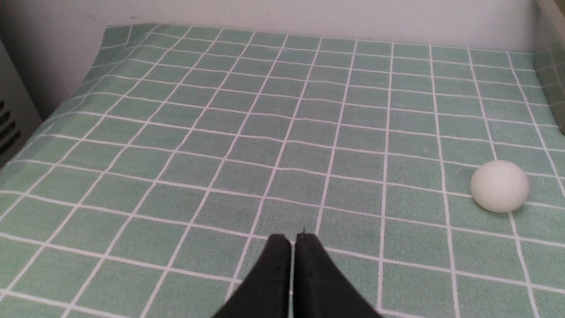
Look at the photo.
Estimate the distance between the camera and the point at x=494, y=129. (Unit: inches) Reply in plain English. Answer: The depth is 14.7 inches.
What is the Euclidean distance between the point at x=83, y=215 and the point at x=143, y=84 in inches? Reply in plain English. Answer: Straight line: 7.2 inches.
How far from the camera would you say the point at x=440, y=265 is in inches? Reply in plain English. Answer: Looks like 10.4 inches.
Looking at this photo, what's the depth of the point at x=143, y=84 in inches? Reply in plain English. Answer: The depth is 16.9 inches.
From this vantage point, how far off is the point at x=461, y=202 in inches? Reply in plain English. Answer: It's 12.0 inches away.
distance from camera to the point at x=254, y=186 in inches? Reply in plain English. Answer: Roughly 12.5 inches.
